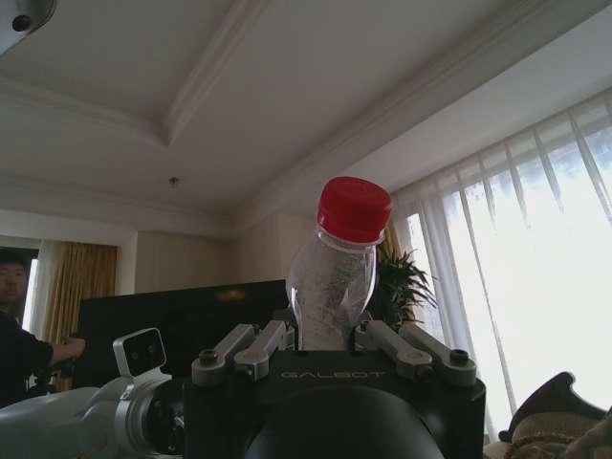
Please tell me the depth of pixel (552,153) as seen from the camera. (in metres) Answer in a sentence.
By my estimate, pixel (552,153) is 2.28 m from the camera.
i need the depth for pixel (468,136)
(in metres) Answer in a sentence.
The distance between the camera and pixel (468,136) comes out to 2.27 m.
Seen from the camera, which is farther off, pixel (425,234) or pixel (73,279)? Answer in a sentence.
Comparing pixel (73,279) and pixel (425,234), the more distant object is pixel (73,279).
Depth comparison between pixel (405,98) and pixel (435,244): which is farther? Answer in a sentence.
Between pixel (405,98) and pixel (435,244), the more distant from the lens is pixel (435,244).
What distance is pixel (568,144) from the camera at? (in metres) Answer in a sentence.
The depth of pixel (568,144) is 2.22 m.
